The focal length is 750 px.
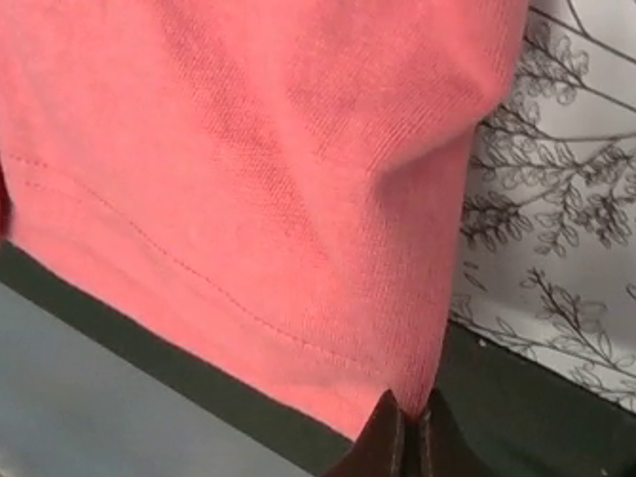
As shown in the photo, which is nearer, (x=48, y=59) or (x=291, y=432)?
(x=48, y=59)

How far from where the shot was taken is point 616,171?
12.4 centimetres

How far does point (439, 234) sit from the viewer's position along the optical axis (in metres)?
0.13

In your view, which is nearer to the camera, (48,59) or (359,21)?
(359,21)

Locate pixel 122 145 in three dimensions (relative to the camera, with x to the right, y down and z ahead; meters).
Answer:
(-0.043, -0.020, 0.175)

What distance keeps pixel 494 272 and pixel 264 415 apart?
0.470ft

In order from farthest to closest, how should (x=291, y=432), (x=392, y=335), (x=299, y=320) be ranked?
(x=291, y=432) → (x=299, y=320) → (x=392, y=335)

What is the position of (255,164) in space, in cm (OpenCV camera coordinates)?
(-1.2, -1.4, 15.3)

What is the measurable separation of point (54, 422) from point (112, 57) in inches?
14.32

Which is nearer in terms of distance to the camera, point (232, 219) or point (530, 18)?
point (530, 18)

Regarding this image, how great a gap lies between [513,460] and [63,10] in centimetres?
15.3

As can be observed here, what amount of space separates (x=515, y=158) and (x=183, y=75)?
6.7cm

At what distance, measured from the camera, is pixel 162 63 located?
0.15m

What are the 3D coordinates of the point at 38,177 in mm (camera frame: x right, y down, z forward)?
(-70, -15, 203)

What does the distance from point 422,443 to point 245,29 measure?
0.256ft

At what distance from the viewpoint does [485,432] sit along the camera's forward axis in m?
0.20

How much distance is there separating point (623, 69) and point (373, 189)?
0.146 feet

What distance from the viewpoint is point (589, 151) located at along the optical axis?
0.412 ft

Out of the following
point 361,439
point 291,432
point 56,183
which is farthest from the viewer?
point 291,432

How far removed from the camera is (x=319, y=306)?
15.3 cm

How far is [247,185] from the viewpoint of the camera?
157 millimetres

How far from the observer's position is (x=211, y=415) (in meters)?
0.30

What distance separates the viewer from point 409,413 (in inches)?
5.03
